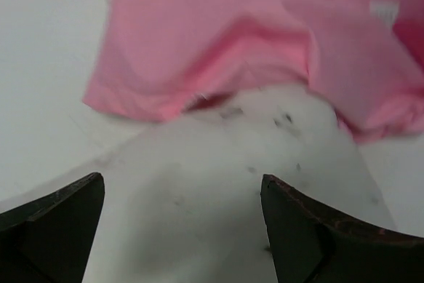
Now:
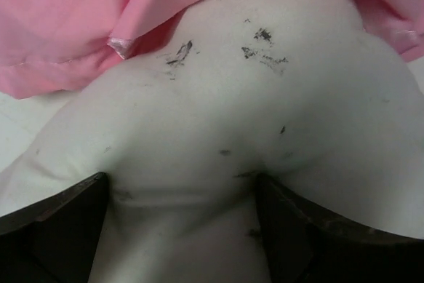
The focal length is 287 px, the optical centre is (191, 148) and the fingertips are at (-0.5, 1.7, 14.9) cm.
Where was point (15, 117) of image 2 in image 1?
[82, 125]
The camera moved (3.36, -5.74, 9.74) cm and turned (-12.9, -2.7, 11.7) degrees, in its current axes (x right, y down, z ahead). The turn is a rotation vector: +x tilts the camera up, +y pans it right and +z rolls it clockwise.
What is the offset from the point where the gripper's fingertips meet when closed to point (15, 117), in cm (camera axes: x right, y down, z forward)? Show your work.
In image 1: (82, 125)
Lens distortion: small
With the camera's turn undone = (82, 125) rotated by (12.9, 2.7, -11.7) degrees = (85, 81)
Parallax in x = 85 - 15 = 70 px
Pixels from centre = 85 - 191 = -106 px
Depth = (focal length * move right - pixels from centre * move ahead) / parallax = (287 * 3.36 - (-106) * 9.74) / 70 = (964.32 - (-1032.44)) / 70 = 1996.76 / 70 = 28.5 cm
Right of the camera: about -17.8 cm
Down from the camera: about -3.1 cm
Offset = (right, down, depth) - fingertips = (-17.8, -3.1, 28.5) - (-0.5, 1.7, 14.9) = (-17.3, -4.8, 13.6) cm
Between the fingers? no
